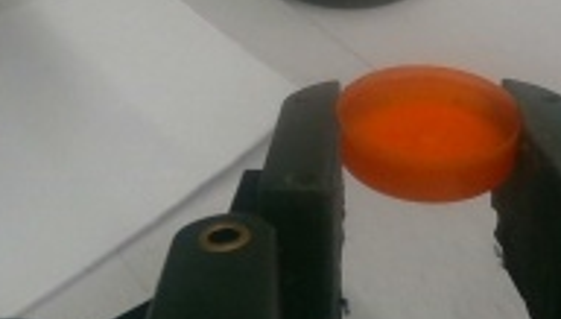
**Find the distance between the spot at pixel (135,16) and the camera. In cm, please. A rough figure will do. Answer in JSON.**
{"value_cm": 22}

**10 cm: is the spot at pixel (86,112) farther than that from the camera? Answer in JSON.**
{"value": true}

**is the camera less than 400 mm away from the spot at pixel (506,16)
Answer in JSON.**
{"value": true}

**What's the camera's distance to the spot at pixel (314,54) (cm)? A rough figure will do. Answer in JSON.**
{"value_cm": 20}

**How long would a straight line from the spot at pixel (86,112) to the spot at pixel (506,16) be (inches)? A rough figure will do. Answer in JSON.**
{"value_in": 5}

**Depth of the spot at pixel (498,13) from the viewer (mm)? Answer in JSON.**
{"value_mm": 210}

